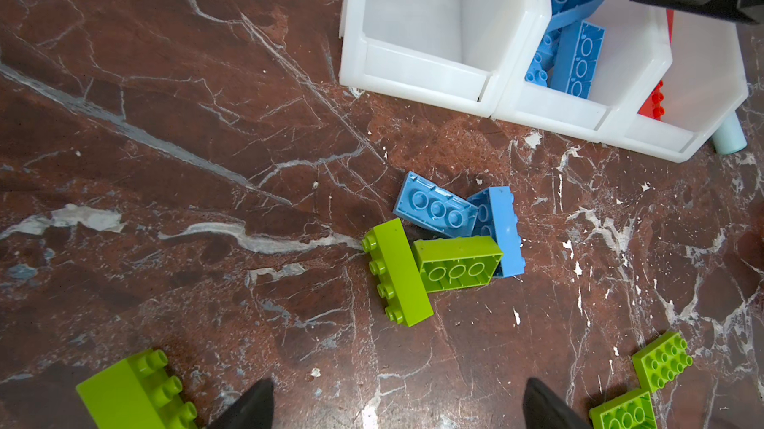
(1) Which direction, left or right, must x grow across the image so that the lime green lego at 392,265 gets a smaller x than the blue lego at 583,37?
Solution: right
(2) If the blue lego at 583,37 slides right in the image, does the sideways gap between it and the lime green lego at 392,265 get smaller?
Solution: no
